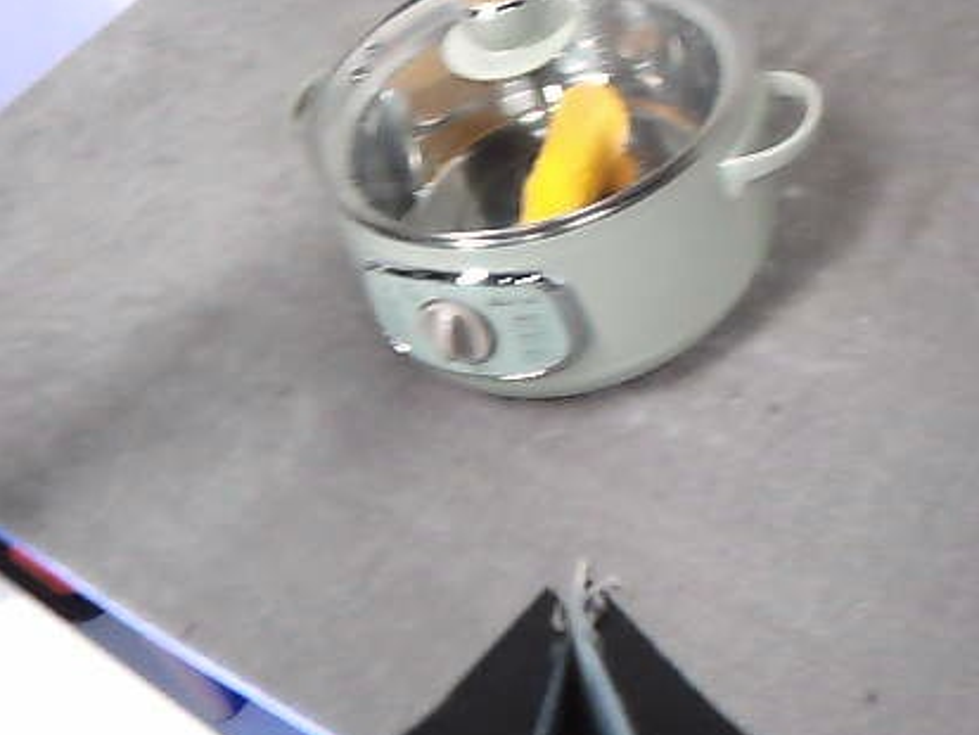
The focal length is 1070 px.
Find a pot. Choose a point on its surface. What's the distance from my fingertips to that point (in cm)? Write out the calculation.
Where the fingertips would meet: at (591, 663), depth ≈ 12.3 cm
Pot: at (425, 126), depth ≈ 63.2 cm
Ahead = object depth − fingertip depth = 63.2 − 12.3 = 50.9 cm
Right of the fingertips ≈ -9.4 cm
Down from the fingertips ≈ -19.5 cm
Total distance = √(ahead² + right² + down²) = √(50.9² + (-9.4)² + (-19.5)²) = 55.3 cm
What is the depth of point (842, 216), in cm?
63.6
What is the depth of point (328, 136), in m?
0.586
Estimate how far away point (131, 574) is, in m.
0.588
